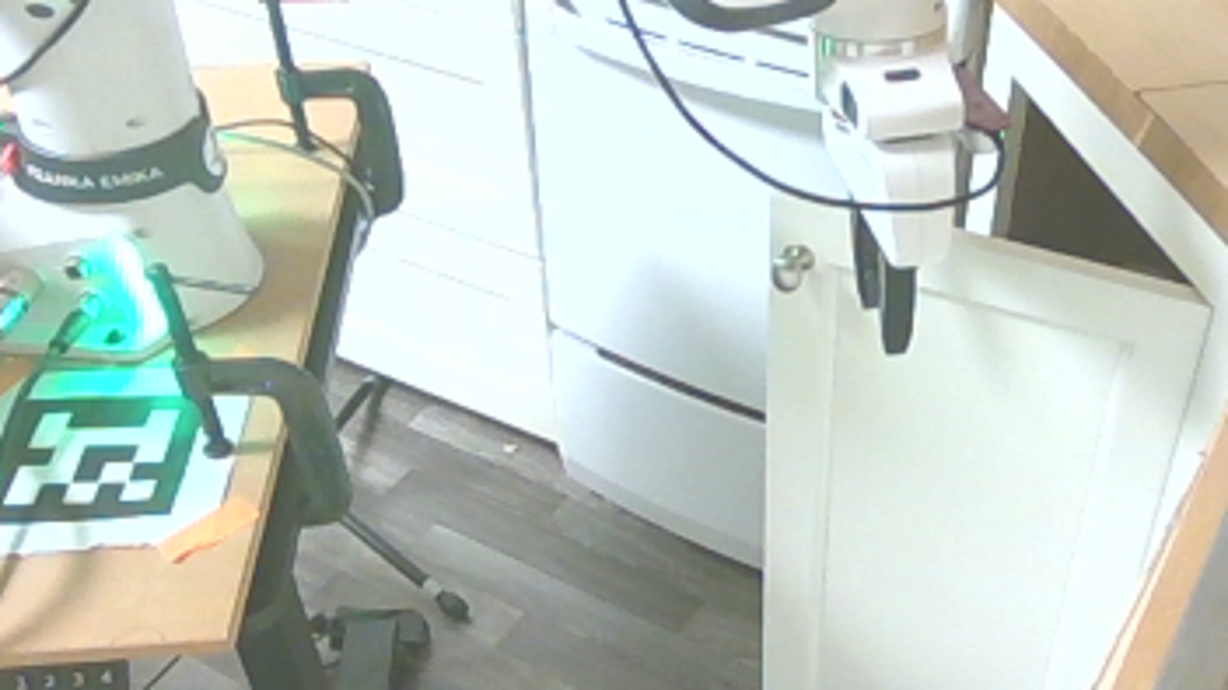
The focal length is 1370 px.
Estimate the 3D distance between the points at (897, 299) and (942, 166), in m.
0.131
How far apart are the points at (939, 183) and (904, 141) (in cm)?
3.2
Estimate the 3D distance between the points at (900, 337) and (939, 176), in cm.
16.0
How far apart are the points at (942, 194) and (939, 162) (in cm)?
1.9
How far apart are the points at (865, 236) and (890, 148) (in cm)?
15.7
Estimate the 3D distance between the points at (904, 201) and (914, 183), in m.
0.012
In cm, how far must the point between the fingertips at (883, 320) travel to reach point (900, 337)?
3.3
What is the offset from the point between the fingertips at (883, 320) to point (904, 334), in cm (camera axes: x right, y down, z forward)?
1.3, 1.0, -3.0
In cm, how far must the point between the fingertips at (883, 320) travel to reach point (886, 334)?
3.5
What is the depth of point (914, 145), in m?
0.809
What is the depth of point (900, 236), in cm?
82.0
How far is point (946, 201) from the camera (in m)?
0.817
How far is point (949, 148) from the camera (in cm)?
81.1
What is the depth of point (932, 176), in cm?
81.0
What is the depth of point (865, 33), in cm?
81.8
